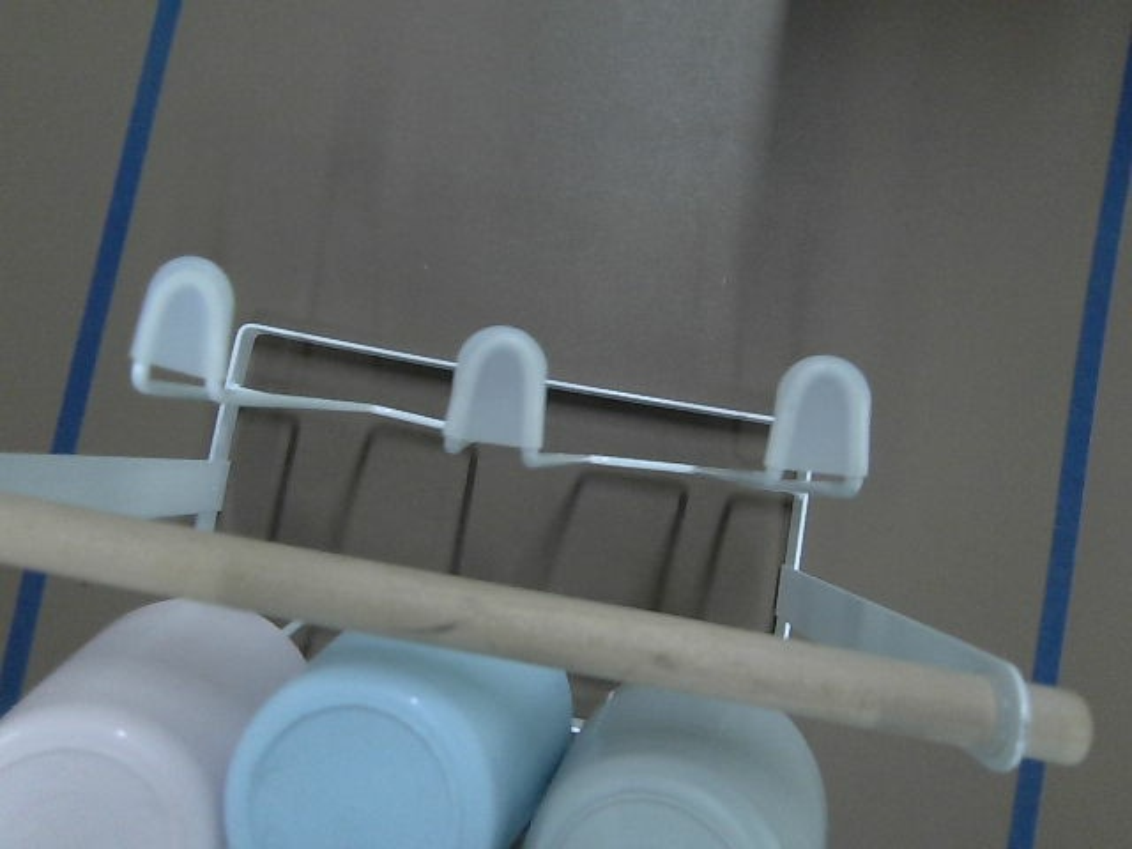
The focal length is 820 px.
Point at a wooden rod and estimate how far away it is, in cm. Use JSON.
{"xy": [604, 641], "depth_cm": 14.9}
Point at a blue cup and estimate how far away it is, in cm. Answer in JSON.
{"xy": [398, 743], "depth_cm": 16.2}
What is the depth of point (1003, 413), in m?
0.326
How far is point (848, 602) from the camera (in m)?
0.244
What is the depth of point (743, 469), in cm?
32.5
